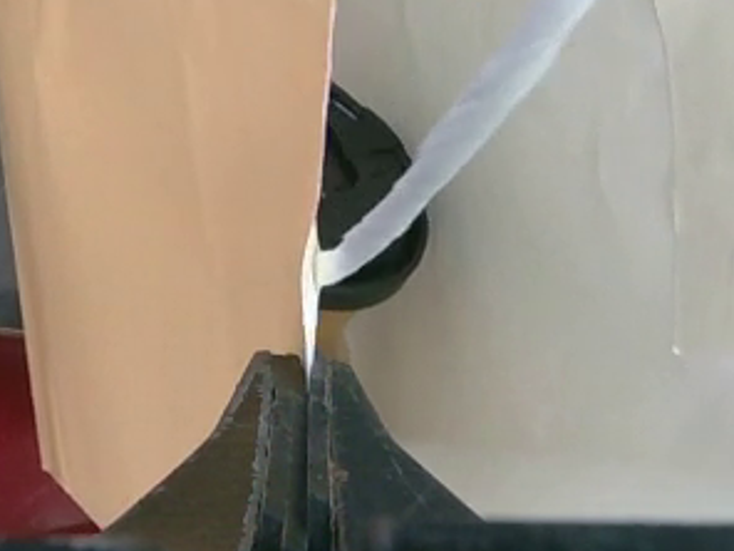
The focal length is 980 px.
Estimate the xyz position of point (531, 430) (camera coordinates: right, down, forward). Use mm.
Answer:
(46, 44, 279)

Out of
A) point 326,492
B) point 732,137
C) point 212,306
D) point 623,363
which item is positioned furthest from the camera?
point 623,363

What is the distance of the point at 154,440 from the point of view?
0.210 meters

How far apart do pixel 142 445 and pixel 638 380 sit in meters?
0.130

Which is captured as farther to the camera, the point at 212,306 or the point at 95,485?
the point at 95,485

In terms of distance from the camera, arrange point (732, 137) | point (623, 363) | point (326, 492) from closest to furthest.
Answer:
1. point (326, 492)
2. point (732, 137)
3. point (623, 363)

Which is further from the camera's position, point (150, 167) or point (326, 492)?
point (150, 167)

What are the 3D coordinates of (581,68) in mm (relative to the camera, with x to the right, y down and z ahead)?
(58, -56, 266)

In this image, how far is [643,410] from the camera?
0.853ft

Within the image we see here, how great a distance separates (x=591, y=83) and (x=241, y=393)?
17.6 centimetres

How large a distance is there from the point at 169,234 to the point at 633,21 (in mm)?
140

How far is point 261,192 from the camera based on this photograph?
15.1cm

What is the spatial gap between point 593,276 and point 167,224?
0.128m

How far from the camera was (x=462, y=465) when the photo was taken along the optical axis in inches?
11.49

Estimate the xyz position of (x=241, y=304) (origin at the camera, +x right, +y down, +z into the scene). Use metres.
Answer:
(-0.021, 0.005, 0.163)

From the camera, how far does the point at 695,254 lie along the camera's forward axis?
25.1cm

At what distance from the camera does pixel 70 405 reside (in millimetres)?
270

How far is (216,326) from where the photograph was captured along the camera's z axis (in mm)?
175

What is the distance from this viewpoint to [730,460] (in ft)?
0.799

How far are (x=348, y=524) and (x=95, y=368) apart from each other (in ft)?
0.575

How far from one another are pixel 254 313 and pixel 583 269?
0.136 metres

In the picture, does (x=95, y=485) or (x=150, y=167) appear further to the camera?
(x=95, y=485)

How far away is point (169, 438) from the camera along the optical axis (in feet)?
0.657
